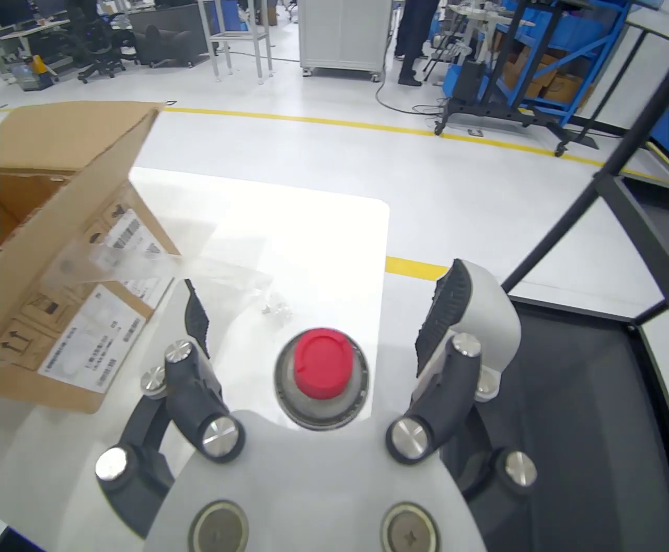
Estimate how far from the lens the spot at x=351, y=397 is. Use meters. about 0.145 meters
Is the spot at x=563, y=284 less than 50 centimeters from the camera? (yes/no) no
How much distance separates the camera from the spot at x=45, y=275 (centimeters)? about 20.5 centimeters
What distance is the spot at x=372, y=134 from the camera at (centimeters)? about 203.3 centimeters
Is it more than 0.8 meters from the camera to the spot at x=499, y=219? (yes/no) yes
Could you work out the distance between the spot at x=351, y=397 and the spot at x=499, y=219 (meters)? about 1.654 meters
